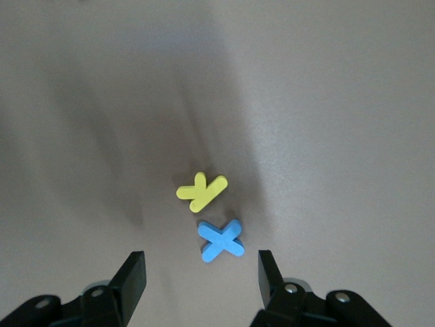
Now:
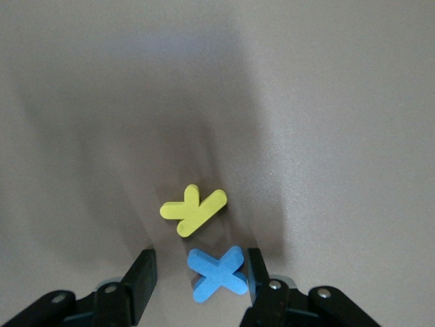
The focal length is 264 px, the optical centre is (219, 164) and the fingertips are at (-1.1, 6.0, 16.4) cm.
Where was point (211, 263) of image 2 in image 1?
[216, 232]
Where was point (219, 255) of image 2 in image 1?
[222, 226]
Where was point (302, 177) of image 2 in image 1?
[286, 164]
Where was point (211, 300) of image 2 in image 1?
[216, 260]
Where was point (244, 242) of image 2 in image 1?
[241, 216]
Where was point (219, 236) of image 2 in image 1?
[221, 211]
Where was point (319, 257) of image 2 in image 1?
[300, 225]
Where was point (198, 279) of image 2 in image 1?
[205, 245]
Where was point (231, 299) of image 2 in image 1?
[232, 260]
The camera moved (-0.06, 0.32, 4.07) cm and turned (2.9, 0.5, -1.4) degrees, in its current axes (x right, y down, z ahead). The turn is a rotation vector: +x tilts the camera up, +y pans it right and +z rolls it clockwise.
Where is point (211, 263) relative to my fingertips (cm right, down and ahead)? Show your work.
Match in image 1: (216, 232)
Lens distortion: small
With the camera's turn undone = (216, 232) rotated by (-2.9, -0.5, 1.4) degrees = (212, 246)
Disparity in y = 246 - 263 = -17 px
Pixels from centre = 246 - 164 = 82 px
Depth = (focal length · move down - pixels from centre · move ahead) / disparity = (264 · 0.32 - 82 · 4.07) / (-17) = (84.48 - 333.74) / (-17) = -249.26 / (-17) = 14.7 cm
Right of the camera = (x - centre x) · depth / focal length = (211 - 219) · 14.7 / 264 = -0.4 cm
Down from the camera = (y - centre y) · depth / focal length = (263 - 164) · 14.7 / 264 = 5.5 cm
From the fingertips = (right, down, depth) - fingertips = (-0.4, 5.5, 14.7) - (-1.1, 6.0, 16.4) = (0.7, -0.5, -1.7) cm
Would the fingertips close on that exact spot? yes
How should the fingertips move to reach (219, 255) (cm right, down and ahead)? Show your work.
Match in image 1: (222, 226)
Lens distortion: small
With the camera's turn undone = (222, 226) rotated by (-2.9, -0.5, 1.4) degrees = (218, 240)
Disparity in y = 240 - 255 = -15 px
Pixels from centre = 240 - 164 = 76 px
Depth = (focal length · move down - pixels from centre · move ahead) / disparity = (264 · 0.32 - 76 · 4.07) / (-15) = (84.48 - 309.32) / (-15) = -224.84 / (-15) = 15.0 cm
Right of the camera = (x - centre x) · depth / focal length = (219 - 219) · 15.0 / 264 = 0.0 cm
Down from the camera = (y - centre y) · depth / focal length = (255 - 164) · 15.0 / 264 = 5.2 cm
From the fingertips = (right, down, depth) - fingertips = (0.0, 5.2, 15.0) - (-1.1, 6.0, 16.4) = (1.1, -0.8, -1.4) cm
Would the fingertips close on that exact spot? yes
